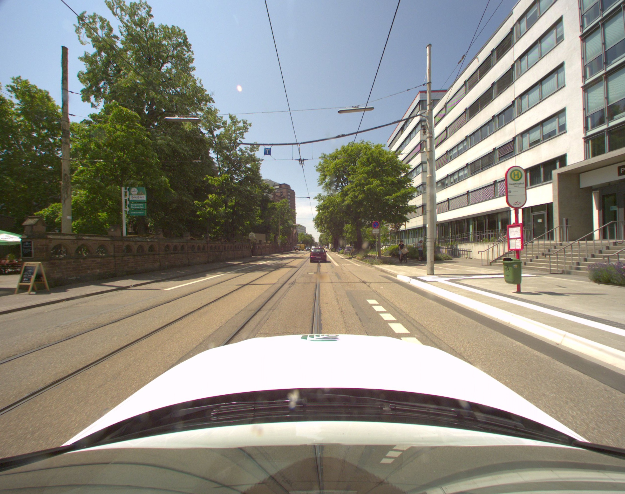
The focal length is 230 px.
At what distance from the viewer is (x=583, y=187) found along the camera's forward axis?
13.8 m

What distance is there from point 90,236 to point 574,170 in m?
26.3

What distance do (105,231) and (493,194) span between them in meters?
31.5

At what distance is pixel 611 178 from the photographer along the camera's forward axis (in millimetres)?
12280

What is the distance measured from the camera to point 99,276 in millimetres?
11738

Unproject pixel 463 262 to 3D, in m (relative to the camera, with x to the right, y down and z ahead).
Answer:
(10.44, 1.15, 16.63)

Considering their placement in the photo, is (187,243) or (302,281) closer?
(302,281)

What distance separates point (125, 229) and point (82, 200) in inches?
103

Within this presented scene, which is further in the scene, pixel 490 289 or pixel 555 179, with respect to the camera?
pixel 555 179

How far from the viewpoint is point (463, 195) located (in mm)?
27314

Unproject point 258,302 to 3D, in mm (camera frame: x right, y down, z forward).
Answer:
(-1630, 1556, 6535)

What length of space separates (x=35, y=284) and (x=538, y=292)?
17279 mm

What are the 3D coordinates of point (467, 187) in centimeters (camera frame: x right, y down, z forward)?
(1705, -649, 2642)

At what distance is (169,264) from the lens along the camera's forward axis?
1731 centimetres

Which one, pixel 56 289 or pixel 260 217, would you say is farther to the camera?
pixel 260 217

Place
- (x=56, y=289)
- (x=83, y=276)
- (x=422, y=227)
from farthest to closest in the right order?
(x=422, y=227)
(x=83, y=276)
(x=56, y=289)

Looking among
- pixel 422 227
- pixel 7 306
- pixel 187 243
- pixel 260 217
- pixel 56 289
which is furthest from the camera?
pixel 260 217

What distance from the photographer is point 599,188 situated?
41.7ft

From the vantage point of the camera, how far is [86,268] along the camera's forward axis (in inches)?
440

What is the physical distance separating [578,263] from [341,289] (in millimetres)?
10173

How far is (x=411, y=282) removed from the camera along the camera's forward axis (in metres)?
9.91

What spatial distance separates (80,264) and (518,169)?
17.6 metres

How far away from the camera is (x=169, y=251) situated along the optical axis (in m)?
17.6
